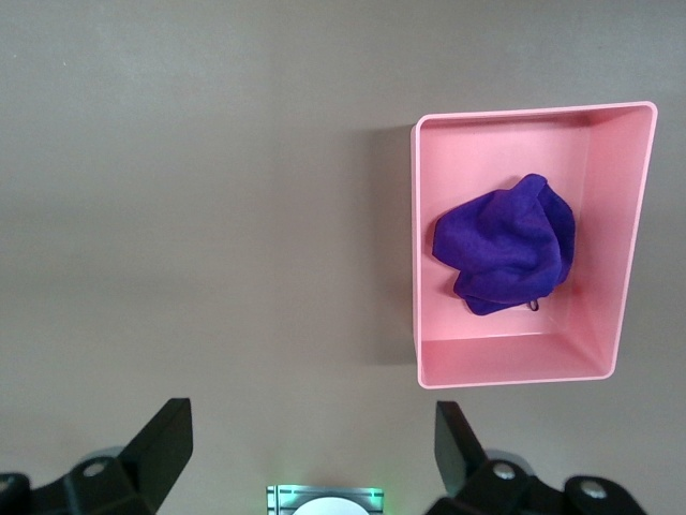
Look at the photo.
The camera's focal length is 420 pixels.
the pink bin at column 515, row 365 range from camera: 53 cm.
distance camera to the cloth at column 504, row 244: 51 cm.
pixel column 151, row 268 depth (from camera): 56 cm.
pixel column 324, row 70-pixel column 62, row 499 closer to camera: Pixel column 62, row 499.
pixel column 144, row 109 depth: 50 cm.
